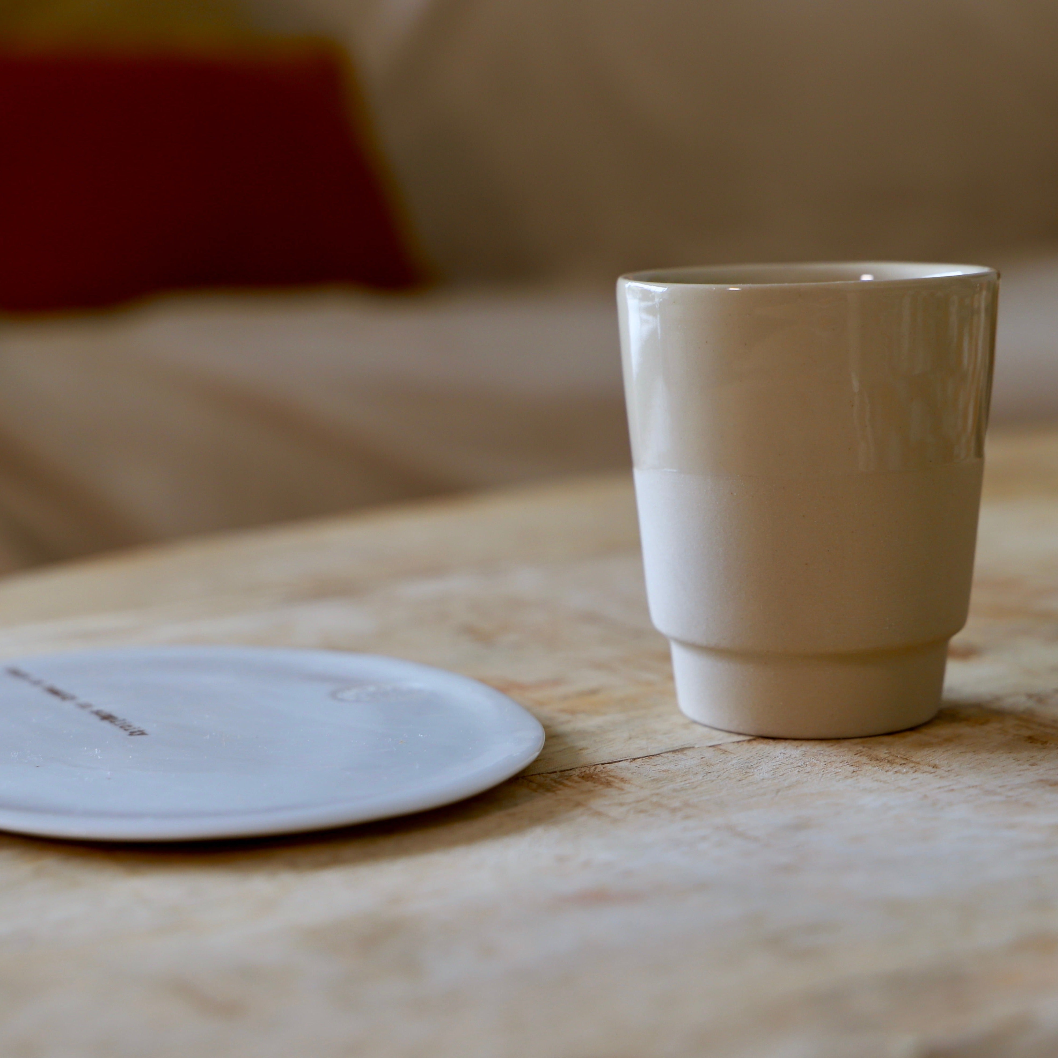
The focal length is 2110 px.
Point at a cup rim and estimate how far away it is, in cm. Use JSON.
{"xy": [808, 274], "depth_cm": 47.6}
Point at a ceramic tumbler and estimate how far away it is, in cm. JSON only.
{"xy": [808, 482], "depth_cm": 42.8}
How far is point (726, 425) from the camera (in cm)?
42.9
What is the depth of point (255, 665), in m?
0.481
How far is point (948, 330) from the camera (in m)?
0.424
